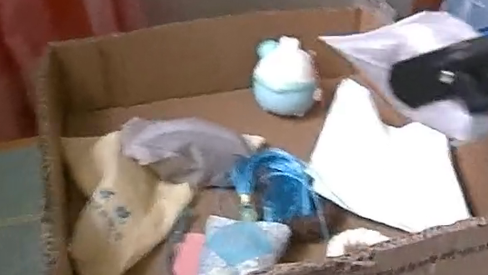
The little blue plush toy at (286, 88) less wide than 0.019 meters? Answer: No
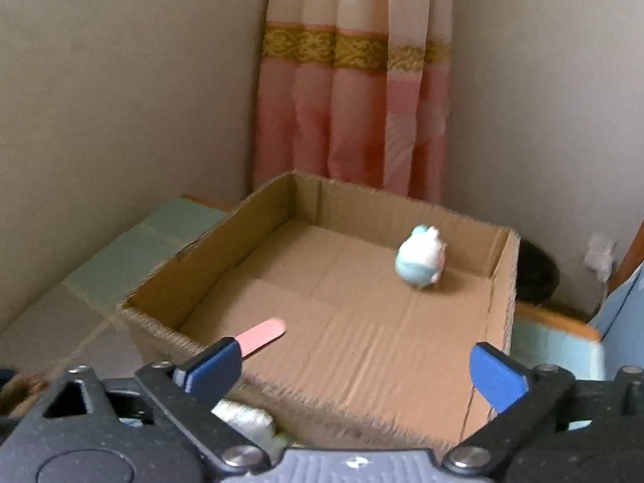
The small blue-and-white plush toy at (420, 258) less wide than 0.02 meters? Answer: No
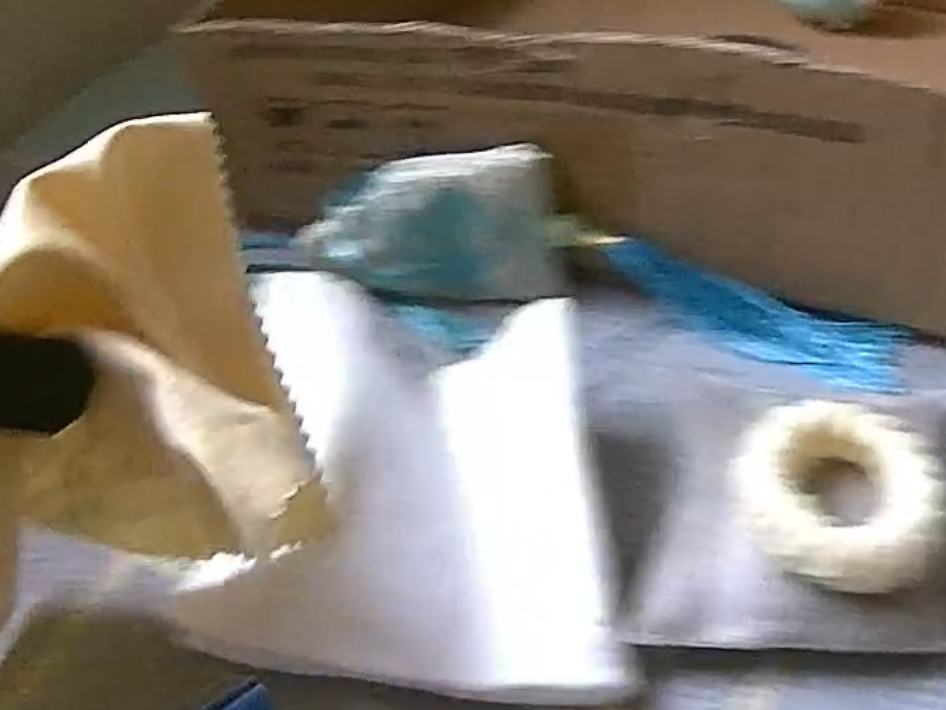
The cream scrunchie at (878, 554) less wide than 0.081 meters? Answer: Yes
